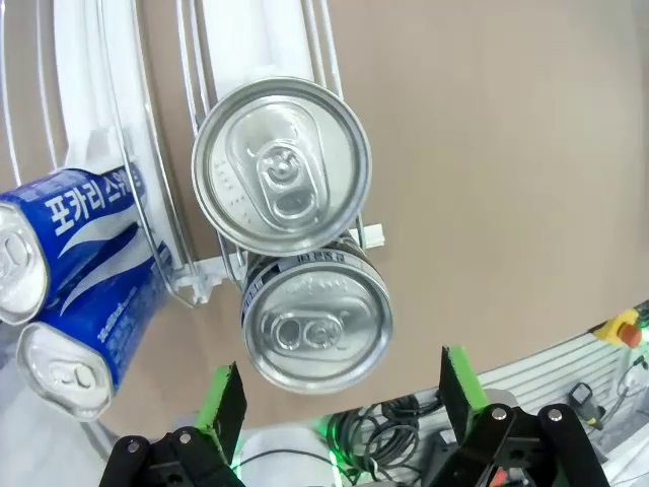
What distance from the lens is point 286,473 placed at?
0.432 metres

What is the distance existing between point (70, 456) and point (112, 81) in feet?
5.419

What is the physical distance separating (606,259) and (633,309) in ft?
0.991

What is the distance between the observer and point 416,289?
0.980ft

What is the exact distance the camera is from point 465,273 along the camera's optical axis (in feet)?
0.991

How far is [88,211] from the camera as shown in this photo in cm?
14.5

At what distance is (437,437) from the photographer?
54.8 cm

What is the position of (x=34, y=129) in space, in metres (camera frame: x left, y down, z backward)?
(0.224, -0.100, -0.198)

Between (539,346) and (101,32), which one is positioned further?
(539,346)

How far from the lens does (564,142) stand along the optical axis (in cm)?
27.5

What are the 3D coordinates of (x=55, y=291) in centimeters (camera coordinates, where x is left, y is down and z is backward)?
(11.2, 1.2, -11.9)

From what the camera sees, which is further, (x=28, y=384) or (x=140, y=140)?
(x=140, y=140)

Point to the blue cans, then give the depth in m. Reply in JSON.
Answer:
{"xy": [87, 219], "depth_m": 0.143}

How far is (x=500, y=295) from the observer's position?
31.8cm

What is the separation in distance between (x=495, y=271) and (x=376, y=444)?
1.129 feet

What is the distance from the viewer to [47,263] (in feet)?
0.354

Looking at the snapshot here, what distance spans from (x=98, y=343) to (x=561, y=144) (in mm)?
365

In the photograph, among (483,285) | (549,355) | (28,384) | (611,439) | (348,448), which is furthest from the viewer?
(611,439)
